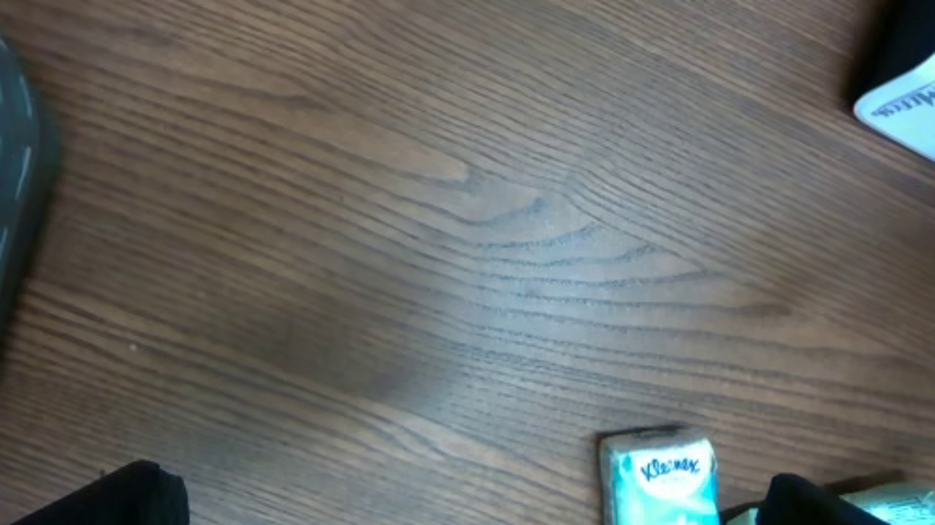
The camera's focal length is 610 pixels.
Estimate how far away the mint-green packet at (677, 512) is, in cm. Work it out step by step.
Actual size ≈ 5.2 cm
Opposite edges: (605, 518), (716, 510)
Size in the image = √((716 − 605)² + (518 − 510)²) = 111 px
Distance = focal length × actual size / size in the image = 610 × 5.2 / 111 = 28.6 cm
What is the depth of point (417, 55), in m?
0.289
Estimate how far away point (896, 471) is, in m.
0.338
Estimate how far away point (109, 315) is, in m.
0.276
